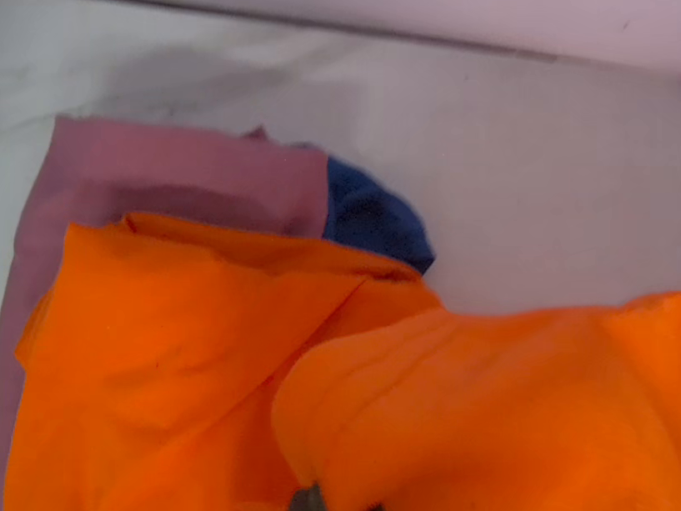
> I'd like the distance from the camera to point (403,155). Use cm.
Roughly 38.2 cm from the viewpoint.
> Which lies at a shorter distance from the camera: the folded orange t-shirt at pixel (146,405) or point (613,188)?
That's the folded orange t-shirt at pixel (146,405).
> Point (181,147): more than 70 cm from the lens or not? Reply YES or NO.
NO
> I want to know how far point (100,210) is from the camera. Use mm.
I'd say 303 mm.
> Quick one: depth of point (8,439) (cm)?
It's roughly 30.3 cm from the lens.
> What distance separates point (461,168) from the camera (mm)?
Depth: 380 mm.
